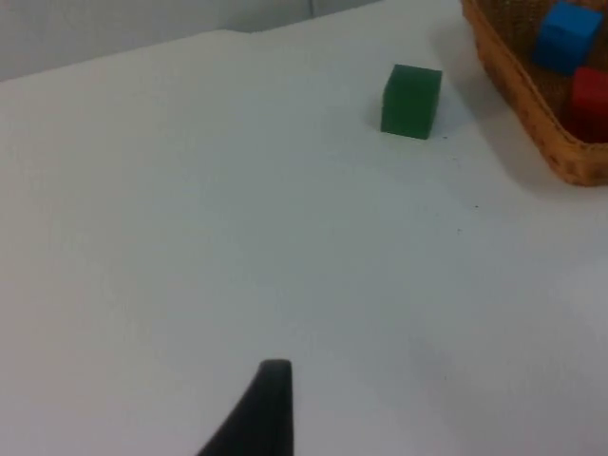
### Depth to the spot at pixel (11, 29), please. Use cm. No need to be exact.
64cm

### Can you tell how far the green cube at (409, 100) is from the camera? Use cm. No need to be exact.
56cm

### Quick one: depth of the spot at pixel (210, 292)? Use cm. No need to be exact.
48cm

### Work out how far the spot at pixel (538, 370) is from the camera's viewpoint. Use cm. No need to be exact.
43cm

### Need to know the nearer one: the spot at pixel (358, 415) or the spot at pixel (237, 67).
The spot at pixel (358, 415)

